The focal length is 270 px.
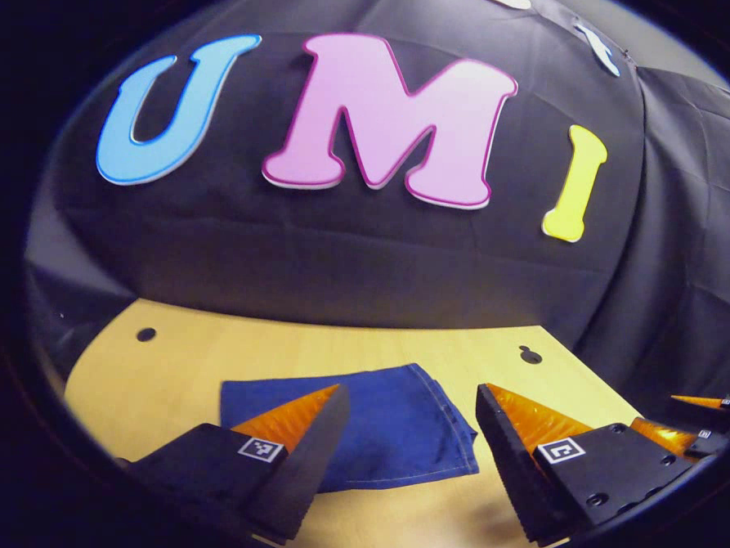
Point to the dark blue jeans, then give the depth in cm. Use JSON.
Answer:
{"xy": [375, 419], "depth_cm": 31.7}

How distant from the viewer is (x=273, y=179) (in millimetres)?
345

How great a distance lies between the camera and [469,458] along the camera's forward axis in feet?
0.794

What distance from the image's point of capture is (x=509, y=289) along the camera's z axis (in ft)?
1.685

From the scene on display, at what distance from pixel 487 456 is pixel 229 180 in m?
0.582

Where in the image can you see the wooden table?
(171, 366)

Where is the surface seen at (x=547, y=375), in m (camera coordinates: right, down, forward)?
(0.382, 0.257, 0.426)

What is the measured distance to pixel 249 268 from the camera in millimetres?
426

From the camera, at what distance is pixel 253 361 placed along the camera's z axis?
0.417 meters

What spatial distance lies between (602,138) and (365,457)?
2.785 feet

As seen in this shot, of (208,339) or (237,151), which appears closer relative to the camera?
(237,151)

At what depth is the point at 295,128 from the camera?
307 mm

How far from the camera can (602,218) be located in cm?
44.3

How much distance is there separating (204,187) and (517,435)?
0.470 metres

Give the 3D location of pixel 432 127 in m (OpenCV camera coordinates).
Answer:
(0.089, -0.247, 0.321)

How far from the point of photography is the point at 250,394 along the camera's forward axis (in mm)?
328

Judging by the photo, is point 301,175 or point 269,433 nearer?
point 269,433

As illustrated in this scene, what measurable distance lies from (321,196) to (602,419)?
0.695m

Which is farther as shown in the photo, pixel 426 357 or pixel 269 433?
pixel 426 357
